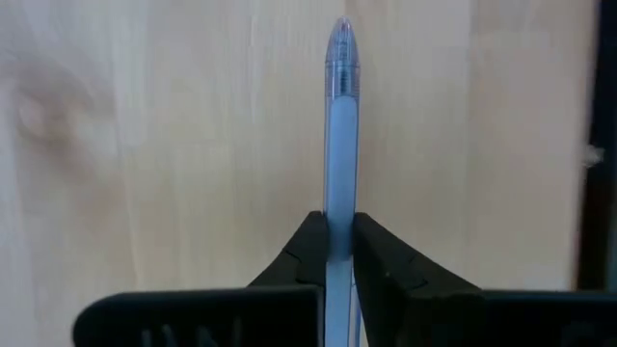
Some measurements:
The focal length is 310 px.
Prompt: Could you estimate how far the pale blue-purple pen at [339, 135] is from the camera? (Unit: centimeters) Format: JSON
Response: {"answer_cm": 10.1}

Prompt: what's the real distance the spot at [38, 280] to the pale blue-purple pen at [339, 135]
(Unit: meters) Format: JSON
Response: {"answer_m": 0.152}

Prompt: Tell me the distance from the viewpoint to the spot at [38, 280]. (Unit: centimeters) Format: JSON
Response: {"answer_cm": 14.0}

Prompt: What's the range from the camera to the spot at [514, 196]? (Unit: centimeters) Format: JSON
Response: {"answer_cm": 13.1}

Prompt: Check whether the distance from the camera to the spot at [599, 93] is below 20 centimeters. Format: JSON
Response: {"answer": true}

